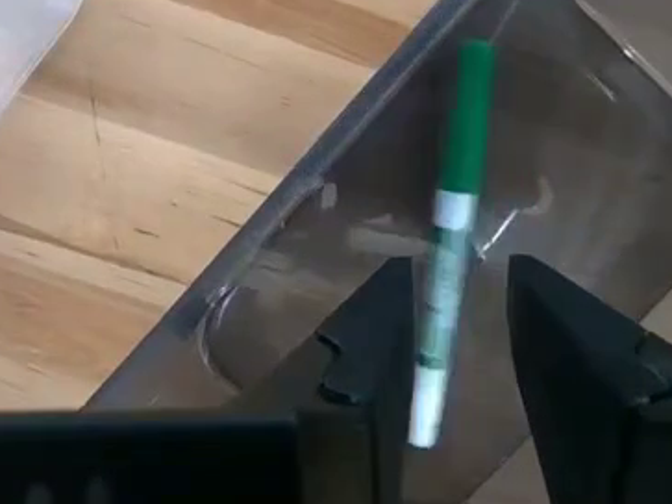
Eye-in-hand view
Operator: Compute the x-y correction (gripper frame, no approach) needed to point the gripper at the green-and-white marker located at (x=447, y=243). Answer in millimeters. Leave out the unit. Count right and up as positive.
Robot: (2, -32)
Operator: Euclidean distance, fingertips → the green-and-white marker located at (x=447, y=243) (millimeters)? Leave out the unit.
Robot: 83
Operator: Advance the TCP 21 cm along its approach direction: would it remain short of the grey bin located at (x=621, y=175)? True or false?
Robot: False
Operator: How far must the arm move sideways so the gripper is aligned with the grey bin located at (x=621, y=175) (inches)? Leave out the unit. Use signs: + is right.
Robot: 2.4
